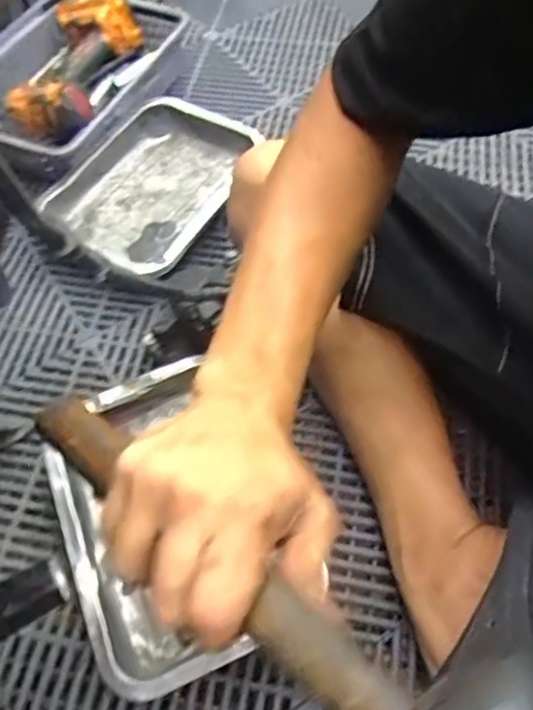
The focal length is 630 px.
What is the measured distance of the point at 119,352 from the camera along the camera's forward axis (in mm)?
659

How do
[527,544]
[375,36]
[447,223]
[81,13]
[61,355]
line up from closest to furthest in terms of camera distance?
[375,36], [527,544], [447,223], [61,355], [81,13]

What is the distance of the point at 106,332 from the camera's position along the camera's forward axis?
2.196 ft

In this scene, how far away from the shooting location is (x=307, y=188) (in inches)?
14.68

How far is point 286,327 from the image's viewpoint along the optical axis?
35.6 cm

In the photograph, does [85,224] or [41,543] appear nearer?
[41,543]

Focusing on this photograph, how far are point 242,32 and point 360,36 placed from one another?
0.654m

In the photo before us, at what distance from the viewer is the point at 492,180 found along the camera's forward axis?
557 mm

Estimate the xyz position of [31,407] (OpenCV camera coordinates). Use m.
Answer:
(-0.233, 0.051, 0.623)

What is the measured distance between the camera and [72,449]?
14.28 inches

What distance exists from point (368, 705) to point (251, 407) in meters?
0.149

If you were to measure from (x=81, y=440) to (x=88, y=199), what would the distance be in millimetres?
457

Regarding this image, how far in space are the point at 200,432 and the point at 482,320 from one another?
0.271 m

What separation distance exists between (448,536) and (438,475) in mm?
46

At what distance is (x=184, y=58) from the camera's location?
2.921ft

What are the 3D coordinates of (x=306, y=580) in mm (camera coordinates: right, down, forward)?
(17, 96, 273)

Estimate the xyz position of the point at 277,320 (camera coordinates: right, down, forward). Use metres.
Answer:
(0.006, -0.020, 0.357)

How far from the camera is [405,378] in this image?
0.525m

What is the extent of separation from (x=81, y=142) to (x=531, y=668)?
2.264 feet

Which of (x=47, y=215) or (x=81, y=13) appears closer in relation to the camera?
(x=47, y=215)

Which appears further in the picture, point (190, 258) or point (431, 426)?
point (190, 258)

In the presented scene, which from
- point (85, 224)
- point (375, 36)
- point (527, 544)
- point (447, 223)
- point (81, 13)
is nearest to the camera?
point (375, 36)

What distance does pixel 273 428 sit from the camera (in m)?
0.322
